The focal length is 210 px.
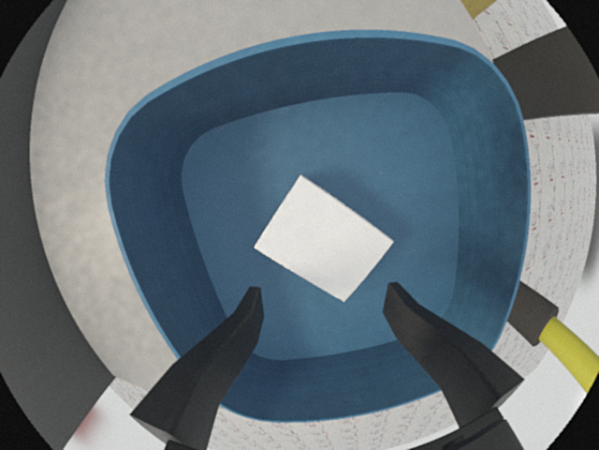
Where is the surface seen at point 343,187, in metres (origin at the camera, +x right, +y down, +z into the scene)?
(0.027, -0.023, 0.125)

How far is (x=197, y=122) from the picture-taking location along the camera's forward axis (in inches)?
3.88

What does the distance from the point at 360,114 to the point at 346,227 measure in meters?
0.072

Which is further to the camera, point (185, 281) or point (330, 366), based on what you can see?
point (330, 366)

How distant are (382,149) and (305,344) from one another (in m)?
0.161

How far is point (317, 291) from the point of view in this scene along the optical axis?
0.469 feet

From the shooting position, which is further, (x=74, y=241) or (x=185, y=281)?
(x=74, y=241)

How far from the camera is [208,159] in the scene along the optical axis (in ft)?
0.406

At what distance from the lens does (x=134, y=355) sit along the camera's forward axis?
0.194 meters

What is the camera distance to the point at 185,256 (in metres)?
0.121

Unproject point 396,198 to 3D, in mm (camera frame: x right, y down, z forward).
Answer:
(63, -17, 125)

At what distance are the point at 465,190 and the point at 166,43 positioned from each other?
10.42 inches

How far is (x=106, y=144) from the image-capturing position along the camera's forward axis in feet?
0.408

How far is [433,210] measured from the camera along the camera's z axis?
0.410ft

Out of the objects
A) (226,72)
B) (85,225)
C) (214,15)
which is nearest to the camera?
(226,72)

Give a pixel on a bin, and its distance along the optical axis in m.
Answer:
(365,148), 0.118 m

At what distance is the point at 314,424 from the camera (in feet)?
4.787

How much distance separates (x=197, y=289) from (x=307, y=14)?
214mm

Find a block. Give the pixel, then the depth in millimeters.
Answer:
(323, 240), 107 millimeters
